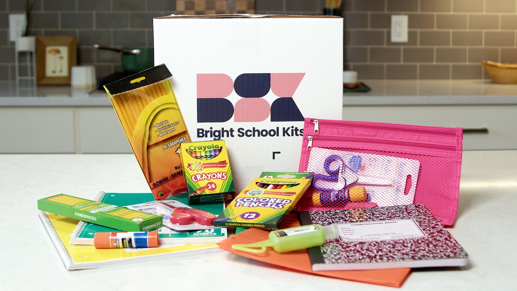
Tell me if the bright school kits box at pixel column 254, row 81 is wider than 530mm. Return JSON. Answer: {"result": false}
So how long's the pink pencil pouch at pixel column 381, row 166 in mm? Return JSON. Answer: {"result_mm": 248}
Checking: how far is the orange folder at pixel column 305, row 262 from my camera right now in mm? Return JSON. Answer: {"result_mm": 941}
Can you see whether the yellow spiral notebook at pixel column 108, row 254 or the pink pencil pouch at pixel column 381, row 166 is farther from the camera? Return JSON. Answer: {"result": "pink pencil pouch"}
